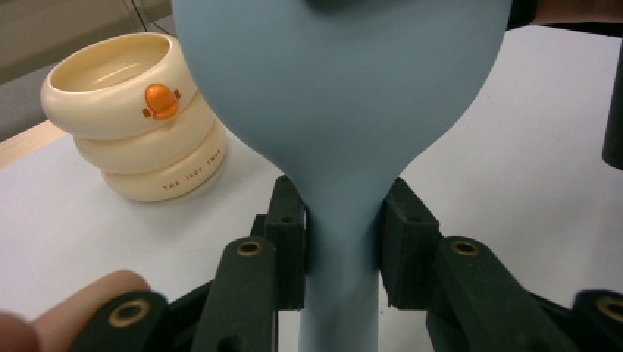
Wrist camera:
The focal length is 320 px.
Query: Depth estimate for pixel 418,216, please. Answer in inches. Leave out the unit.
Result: 3.0
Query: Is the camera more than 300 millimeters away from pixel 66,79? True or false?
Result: False
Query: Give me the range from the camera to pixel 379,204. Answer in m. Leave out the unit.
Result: 0.086
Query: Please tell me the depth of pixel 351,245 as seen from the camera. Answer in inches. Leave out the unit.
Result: 3.4
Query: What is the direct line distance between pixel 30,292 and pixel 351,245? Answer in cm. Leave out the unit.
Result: 25.3
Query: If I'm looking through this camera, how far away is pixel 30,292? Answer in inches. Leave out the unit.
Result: 8.6
